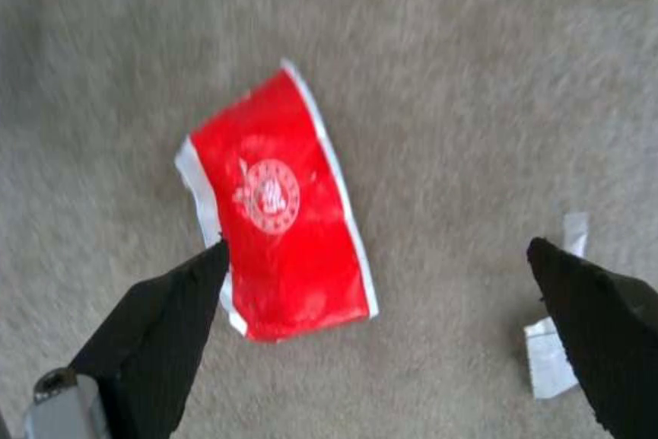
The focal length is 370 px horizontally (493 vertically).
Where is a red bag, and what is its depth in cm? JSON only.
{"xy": [260, 170], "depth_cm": 24.4}
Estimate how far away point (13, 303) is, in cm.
29.7
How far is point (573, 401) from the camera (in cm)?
24.9
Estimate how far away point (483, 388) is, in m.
0.256
